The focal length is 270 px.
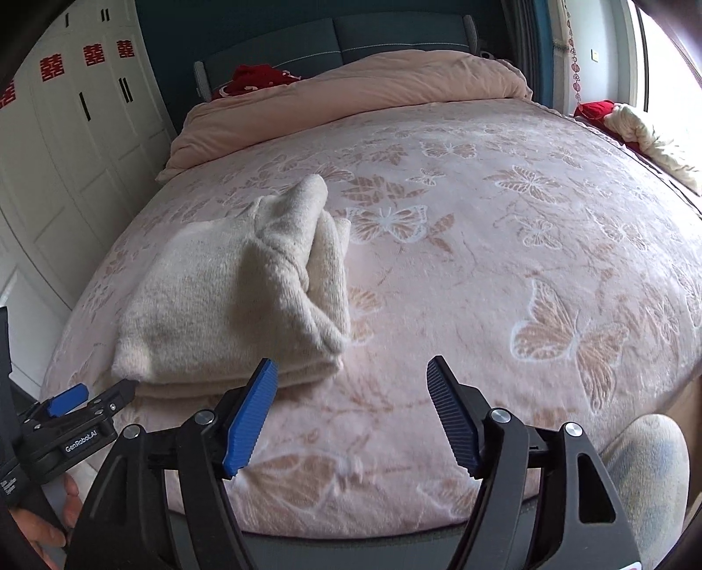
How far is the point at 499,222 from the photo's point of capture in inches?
11.67

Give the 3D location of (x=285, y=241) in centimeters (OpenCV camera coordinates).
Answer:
(-5.2, -4.2, 20.7)

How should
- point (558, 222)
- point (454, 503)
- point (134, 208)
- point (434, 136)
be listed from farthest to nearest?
1. point (134, 208)
2. point (434, 136)
3. point (558, 222)
4. point (454, 503)

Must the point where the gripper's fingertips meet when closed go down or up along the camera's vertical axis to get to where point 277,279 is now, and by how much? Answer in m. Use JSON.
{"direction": "up", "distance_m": 0.047}

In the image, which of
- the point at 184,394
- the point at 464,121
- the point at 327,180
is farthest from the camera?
the point at 464,121

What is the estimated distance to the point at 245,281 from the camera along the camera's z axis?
0.20m

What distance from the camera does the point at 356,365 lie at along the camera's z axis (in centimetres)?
20.8

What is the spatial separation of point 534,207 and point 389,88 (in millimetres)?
850

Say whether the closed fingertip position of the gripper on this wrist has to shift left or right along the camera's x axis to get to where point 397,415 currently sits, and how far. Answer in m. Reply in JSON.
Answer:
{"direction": "right", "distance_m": 0.031}

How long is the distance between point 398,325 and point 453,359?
56 millimetres

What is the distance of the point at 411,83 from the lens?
0.83m

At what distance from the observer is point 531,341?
18.7 cm

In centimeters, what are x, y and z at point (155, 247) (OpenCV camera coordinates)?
(-39.8, -9.5, 44.0)

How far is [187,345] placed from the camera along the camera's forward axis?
0.19 m

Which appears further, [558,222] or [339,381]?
[558,222]

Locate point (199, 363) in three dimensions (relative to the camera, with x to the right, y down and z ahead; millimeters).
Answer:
(-115, 52, 177)

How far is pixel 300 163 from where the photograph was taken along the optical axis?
55.7 cm

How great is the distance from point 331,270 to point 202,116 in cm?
129.6

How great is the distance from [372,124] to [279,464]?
84.0 centimetres

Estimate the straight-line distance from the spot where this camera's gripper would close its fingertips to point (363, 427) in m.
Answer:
0.07

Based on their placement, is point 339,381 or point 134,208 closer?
point 339,381

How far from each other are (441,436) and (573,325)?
0.512 feet

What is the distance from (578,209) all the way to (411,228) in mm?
277

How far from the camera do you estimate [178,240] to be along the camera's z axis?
0.29 m

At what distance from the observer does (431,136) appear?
0.56 meters

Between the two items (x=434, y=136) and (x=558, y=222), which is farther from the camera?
(x=434, y=136)

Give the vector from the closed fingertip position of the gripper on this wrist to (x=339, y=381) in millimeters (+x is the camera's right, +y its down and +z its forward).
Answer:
(-11, 30, 72)
